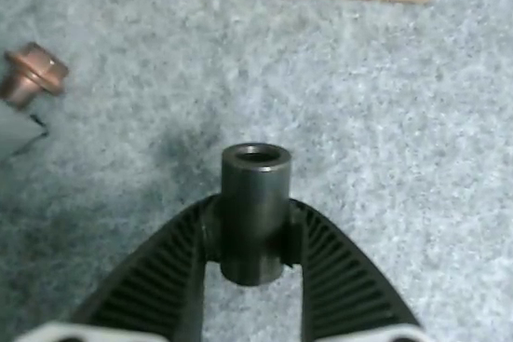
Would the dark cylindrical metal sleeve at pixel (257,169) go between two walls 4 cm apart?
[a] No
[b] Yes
b
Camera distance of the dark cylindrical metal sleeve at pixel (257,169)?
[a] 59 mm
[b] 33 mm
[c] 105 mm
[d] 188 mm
c
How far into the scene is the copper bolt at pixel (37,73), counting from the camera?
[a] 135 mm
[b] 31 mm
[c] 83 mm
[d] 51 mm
a
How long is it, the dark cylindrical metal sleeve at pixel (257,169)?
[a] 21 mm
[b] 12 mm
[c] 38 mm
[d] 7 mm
c
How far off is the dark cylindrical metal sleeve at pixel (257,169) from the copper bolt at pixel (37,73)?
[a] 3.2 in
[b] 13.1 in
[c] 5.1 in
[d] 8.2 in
a
